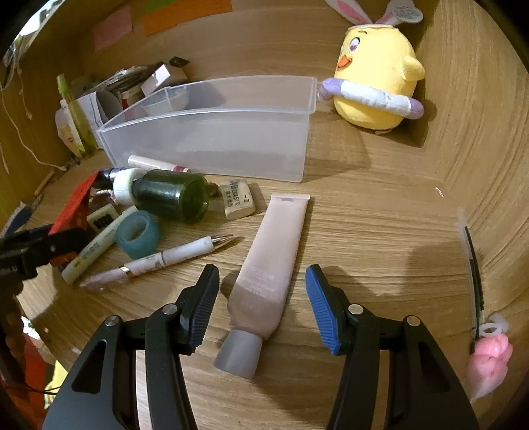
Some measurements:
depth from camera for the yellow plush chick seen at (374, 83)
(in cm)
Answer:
roughly 17.9 cm
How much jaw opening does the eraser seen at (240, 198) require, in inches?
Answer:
roughly 1.0 in
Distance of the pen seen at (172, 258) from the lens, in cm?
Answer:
roughly 13.4 cm
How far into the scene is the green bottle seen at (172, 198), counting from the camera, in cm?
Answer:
roughly 14.1 cm
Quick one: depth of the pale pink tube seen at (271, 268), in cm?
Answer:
roughly 12.4 cm
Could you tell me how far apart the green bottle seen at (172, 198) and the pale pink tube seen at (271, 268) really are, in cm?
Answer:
roughly 8.7 cm
